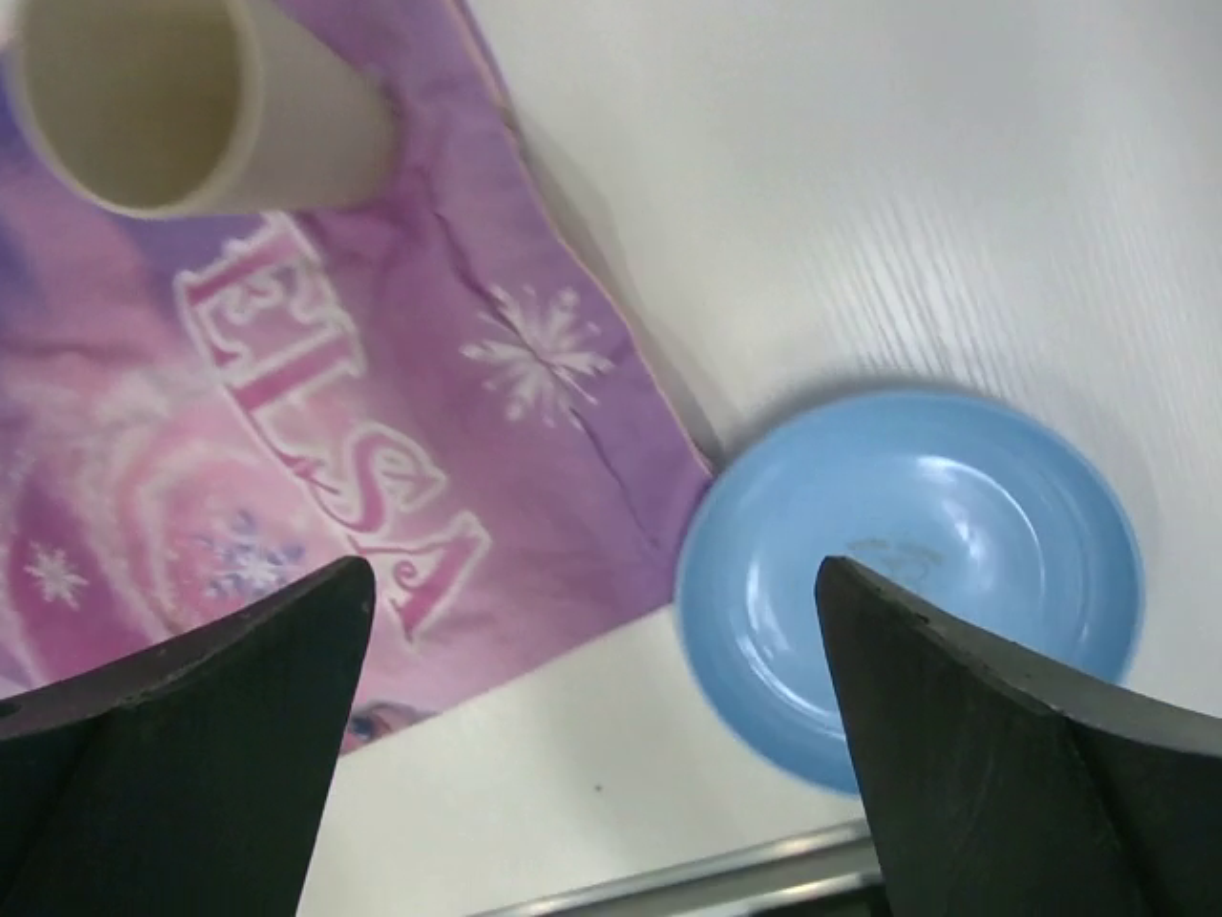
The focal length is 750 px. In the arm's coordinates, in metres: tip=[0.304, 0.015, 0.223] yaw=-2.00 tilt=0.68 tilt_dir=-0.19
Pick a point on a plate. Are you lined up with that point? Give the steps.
Plate: at (951, 495)
Going straight down, the gripper lands at: (684, 414)
Error right in the picture: about 0.122 m
Error up in the picture: about -0.032 m
Picture right, in the arm's axes = (cos(yaw), sin(yaw)) = (cos(-2.00), sin(-2.00)) = (-0.416, -0.909)
Picture up, in the arm's axes = (-sin(yaw), cos(yaw)) = (0.909, -0.416)
Move = error right * picture right + error up * picture up = 0.122 * (-0.416, -0.909) + (-0.032) * (0.909, -0.416) = (-0.080, -0.098) m
Goal = tip + move = (0.304, 0.015) + (-0.080, -0.098) = (0.224, -0.083) m
Distance to move = sqrt((-0.080)^2 + (-0.098)^2) = 0.127 m
Lined up (within 0.02 m)? 0.127 >= 0.02, so no
